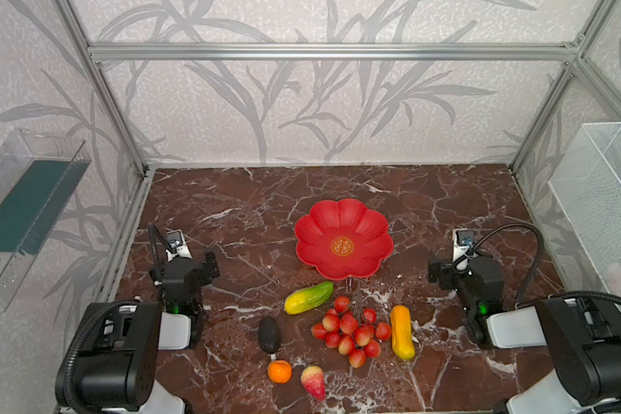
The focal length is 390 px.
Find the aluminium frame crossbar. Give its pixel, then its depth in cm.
(533, 51), 96.1 cm
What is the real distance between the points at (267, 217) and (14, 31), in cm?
68.3
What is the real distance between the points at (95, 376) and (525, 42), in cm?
110.9
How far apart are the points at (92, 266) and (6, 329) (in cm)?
29.2
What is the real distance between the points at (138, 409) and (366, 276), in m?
0.619
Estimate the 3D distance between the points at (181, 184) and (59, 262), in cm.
39.7
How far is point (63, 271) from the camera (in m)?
0.913
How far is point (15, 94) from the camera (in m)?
0.763
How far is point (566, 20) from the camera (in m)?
0.928
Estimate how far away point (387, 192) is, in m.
1.171
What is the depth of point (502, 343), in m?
0.673
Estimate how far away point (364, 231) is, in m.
1.076
